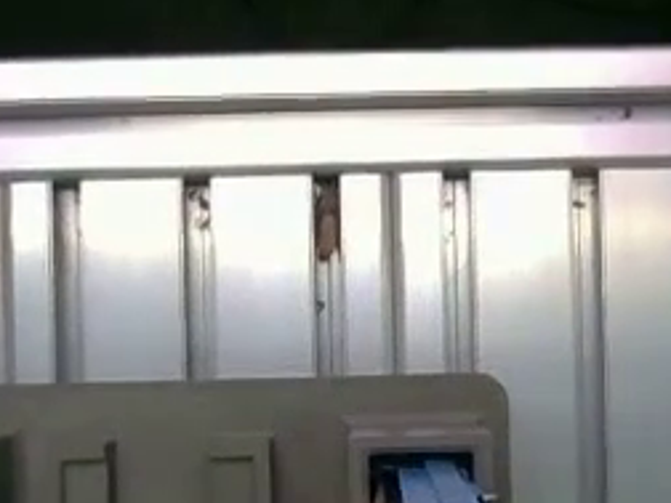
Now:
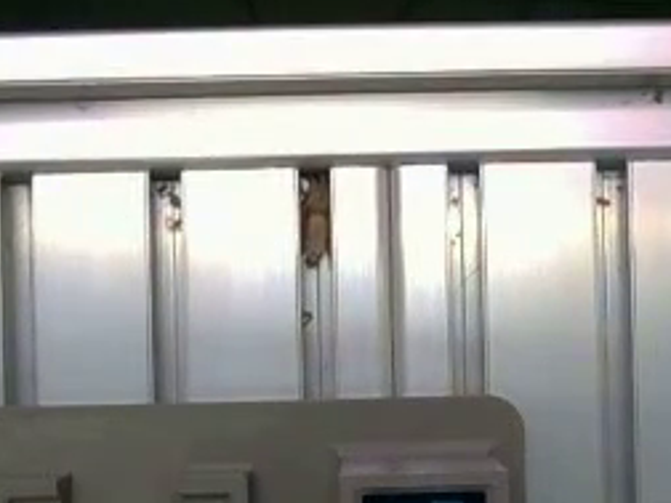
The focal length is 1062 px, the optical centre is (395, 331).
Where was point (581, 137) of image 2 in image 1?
[561, 148]
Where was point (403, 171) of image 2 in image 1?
[403, 178]
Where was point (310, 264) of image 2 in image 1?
[322, 259]
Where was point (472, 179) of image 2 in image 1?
[464, 185]
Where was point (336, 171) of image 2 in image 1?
[345, 178]
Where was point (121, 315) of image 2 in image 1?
[157, 303]
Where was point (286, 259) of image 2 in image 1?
[301, 255]
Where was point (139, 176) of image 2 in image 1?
[174, 183]
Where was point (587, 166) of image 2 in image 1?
[564, 173]
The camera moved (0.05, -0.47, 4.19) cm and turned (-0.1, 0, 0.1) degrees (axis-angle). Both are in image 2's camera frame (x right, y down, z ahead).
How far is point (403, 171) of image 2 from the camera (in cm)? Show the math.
Same point in image 1: (403, 178)
Lens distortion: small
Corrected for the turn = (403, 178) rotated by (0.1, 0, -0.1) degrees = (403, 176)
Parallax in y = 176 − 171 = 5 px, too small to triangulate
Estimated depth ≈ 28.4 cm
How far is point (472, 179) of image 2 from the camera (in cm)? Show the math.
Same point in image 1: (464, 185)
Lens distortion: small
Corrected for the turn = (464, 185) rotated by (0.1, 0, -0.1) degrees = (464, 183)
Parallax in x = 464 − 472 = -8 px, too small to triangulate
Estimated depth ≈ 28.7 cm
